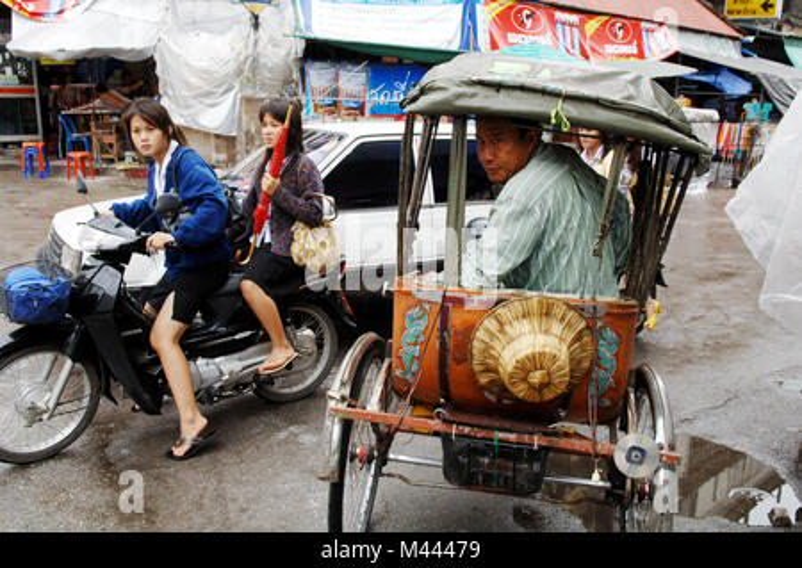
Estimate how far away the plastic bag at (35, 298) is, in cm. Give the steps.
Opposite edges: (0, 294), (70, 294)
Real size ≈ 32.1 cm
Size in the image = 70 - 0 = 70 px
Focal length ≈ 670 px
Distance from the camera = focal length * real size / size in the image = 670 * 32.1 / 70 = 307.2 cm
